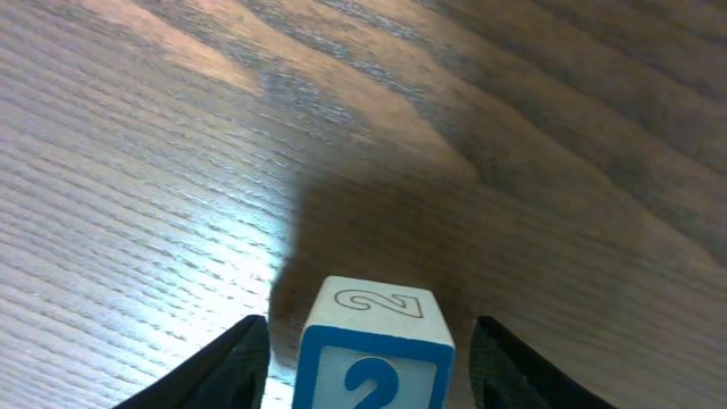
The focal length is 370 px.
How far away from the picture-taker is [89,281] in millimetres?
101

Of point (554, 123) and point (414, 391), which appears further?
point (554, 123)

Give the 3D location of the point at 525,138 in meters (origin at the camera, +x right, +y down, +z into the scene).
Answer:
(0.041, -0.017, 0.095)

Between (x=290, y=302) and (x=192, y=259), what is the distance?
29 millimetres

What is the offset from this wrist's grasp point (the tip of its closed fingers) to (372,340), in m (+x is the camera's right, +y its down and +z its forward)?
(0.002, -0.008, -0.026)

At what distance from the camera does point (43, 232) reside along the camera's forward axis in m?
0.10

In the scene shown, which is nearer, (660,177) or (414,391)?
(414,391)

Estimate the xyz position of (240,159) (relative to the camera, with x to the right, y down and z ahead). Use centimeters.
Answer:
(-3.3, -1.2, 9.6)

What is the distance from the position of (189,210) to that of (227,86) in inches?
1.35

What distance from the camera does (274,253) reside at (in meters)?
0.10

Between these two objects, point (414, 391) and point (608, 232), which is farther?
point (608, 232)

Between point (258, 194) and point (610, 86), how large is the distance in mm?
95

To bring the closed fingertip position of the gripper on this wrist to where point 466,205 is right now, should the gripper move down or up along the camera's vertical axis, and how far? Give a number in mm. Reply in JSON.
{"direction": "up", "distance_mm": 34}

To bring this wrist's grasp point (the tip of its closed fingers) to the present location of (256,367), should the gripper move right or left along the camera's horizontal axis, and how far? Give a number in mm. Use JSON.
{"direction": "left", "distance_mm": 25}

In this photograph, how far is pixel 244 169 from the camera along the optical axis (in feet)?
0.32

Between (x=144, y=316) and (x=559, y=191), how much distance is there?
0.386 feet

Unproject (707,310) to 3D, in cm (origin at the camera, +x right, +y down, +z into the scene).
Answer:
(9.2, 2.9, 9.9)

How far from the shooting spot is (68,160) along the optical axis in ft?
0.32

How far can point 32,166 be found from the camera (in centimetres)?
9.8

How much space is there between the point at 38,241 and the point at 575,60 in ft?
0.49

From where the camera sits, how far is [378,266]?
9.9 cm

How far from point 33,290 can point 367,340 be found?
0.323 ft

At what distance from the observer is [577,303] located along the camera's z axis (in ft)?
0.33

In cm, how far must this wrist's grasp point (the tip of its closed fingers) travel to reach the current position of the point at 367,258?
2.0

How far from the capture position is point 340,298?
0.08m
